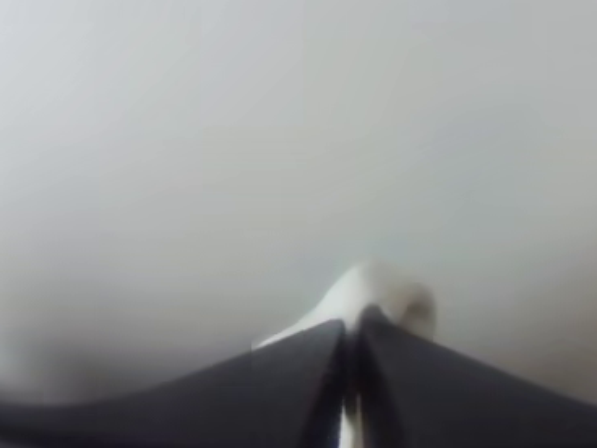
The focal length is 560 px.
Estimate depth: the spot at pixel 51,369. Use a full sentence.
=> The spot at pixel 51,369 sits 0.491 metres from the camera.
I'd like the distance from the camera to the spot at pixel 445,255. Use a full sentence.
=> The depth of the spot at pixel 445,255 is 0.315 metres.
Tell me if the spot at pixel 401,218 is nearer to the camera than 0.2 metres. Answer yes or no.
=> No.
